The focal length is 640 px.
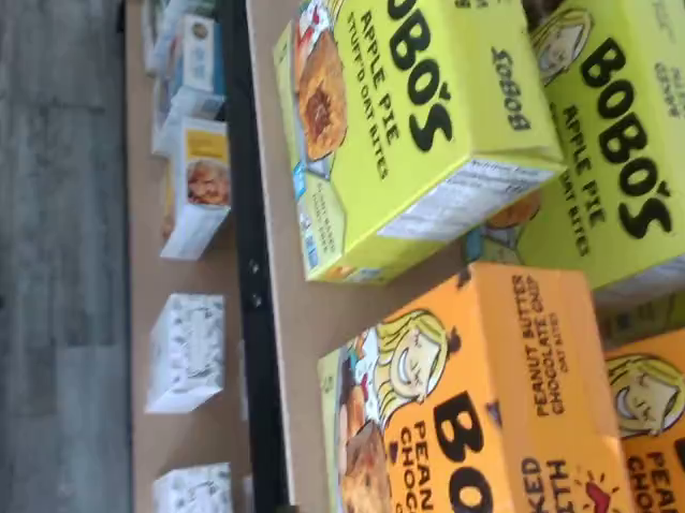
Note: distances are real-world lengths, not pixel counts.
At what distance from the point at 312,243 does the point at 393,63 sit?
10.9 centimetres

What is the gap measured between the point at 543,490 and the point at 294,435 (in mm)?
157

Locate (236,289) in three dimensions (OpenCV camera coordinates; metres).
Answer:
(-0.168, 0.052, 1.029)

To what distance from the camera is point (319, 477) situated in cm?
31.7

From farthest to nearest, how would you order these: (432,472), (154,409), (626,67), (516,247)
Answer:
1. (154,409)
2. (516,247)
3. (626,67)
4. (432,472)

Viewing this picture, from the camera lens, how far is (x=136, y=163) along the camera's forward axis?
104.3cm

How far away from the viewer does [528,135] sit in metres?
0.24

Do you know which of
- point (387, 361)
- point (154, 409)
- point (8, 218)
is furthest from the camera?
point (8, 218)

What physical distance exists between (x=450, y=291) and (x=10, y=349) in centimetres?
88.9

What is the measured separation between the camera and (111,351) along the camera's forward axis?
39.11 inches

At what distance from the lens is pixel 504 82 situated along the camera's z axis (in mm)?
248

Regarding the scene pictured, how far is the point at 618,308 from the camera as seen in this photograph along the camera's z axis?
34.8 centimetres

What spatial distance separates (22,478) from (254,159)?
71.8cm

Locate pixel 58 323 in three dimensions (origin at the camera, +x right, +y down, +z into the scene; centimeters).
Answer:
(-42.4, 10.0, 97.9)

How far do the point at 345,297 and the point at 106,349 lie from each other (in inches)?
28.93

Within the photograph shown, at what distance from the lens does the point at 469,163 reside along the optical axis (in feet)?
0.79

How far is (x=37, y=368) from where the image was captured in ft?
3.10

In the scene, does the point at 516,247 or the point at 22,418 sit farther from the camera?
the point at 22,418

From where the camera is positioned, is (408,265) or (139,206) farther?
(139,206)

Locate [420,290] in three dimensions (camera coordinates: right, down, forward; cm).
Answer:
(4.7, 2.0, 38.5)

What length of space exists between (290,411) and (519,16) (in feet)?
0.69

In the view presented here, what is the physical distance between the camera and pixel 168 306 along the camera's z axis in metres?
0.81
